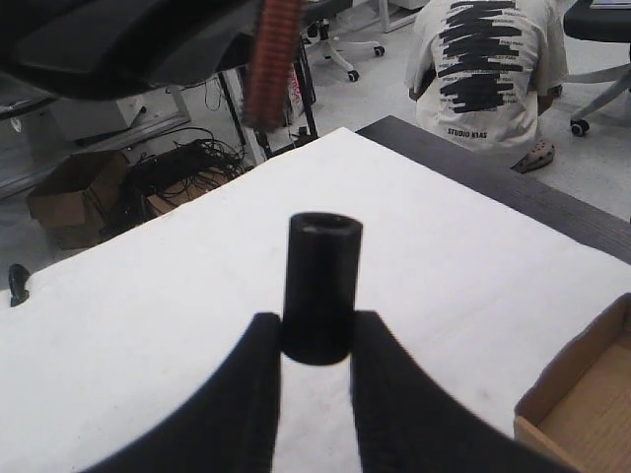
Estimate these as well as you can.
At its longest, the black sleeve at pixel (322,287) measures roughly 37 mm.
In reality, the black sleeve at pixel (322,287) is 17 mm wide.
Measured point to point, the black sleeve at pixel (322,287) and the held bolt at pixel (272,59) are 54 mm apart.
